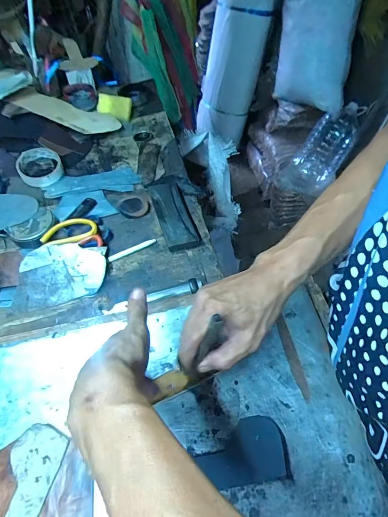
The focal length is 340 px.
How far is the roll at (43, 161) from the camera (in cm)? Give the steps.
Edge pixels: (15, 167), (63, 167)
Actual span ~ 9.7 cm
Apparent span = 63 - 15 = 48 px
Distance = focal length * actual span / apparent span = 340 * 9.7 / 48 = 68.7 cm
